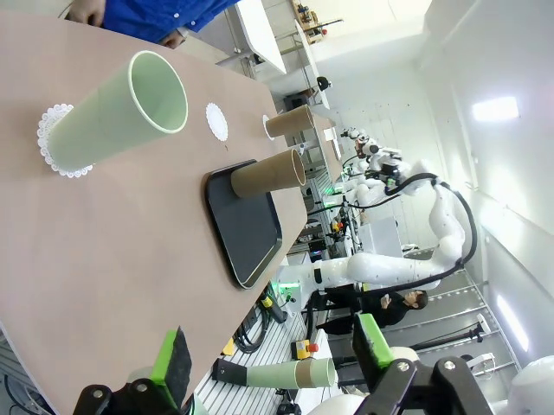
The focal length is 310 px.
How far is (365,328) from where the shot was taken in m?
0.114

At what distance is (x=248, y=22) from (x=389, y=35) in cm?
348.6

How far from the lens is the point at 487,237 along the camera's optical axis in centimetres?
351.3

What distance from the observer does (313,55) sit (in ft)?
13.083

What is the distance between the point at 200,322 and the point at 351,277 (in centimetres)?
72.7

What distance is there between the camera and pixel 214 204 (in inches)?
24.57

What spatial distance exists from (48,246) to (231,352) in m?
0.627

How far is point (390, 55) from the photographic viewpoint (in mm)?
4100

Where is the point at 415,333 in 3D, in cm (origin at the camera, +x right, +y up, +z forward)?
(172.3, -142.6, 330.1)

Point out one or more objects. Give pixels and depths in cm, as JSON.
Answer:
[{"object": "mint cup", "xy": [122, 107], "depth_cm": 23.4}, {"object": "bare coaster", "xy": [217, 121], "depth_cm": 71.8}]

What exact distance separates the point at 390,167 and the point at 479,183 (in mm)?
3103

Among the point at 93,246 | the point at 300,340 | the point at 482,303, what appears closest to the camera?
the point at 93,246

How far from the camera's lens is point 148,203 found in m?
0.447

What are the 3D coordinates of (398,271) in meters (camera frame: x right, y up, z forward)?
(0.460, -0.210, 1.064)

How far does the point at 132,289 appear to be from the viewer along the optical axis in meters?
0.381

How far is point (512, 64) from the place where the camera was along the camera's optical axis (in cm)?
210.4

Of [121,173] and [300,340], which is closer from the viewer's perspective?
[121,173]

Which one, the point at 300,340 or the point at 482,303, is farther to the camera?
the point at 482,303
